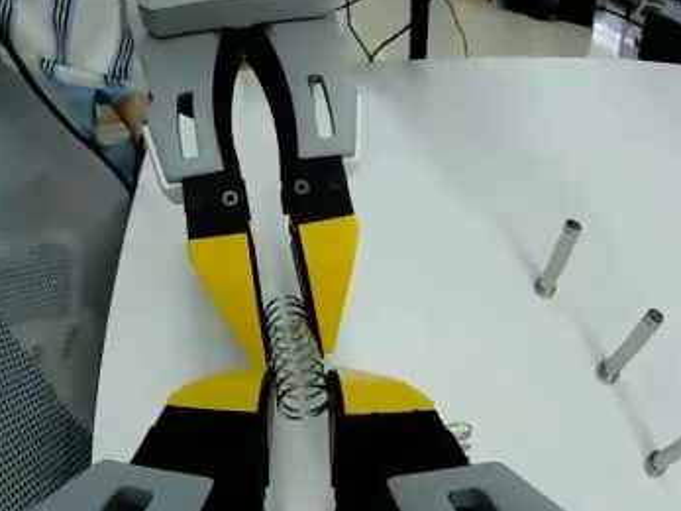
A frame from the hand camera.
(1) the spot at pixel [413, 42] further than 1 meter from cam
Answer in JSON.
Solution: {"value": false}
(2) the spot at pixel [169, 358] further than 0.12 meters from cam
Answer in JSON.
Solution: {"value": true}
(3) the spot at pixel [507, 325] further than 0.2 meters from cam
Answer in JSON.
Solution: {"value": true}
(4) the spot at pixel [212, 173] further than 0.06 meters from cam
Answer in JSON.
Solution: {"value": true}
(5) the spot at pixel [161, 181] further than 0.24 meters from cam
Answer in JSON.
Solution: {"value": false}
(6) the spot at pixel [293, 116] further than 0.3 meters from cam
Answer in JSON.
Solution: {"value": false}
